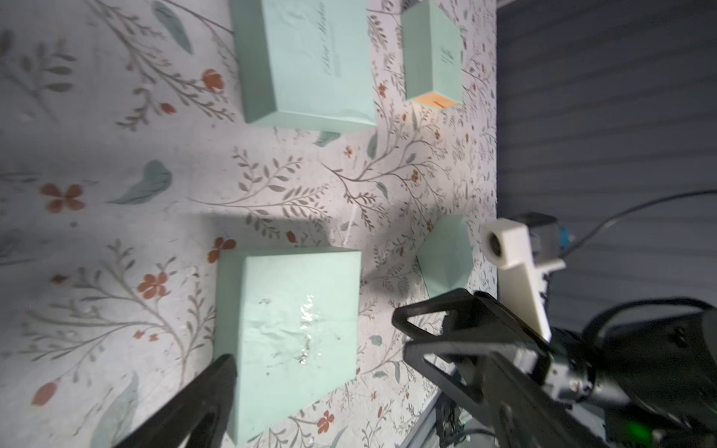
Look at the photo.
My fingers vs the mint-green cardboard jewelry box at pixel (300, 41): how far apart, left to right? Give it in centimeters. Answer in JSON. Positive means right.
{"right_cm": -3.4}
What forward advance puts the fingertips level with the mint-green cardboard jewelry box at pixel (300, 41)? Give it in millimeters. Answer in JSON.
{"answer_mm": 116}
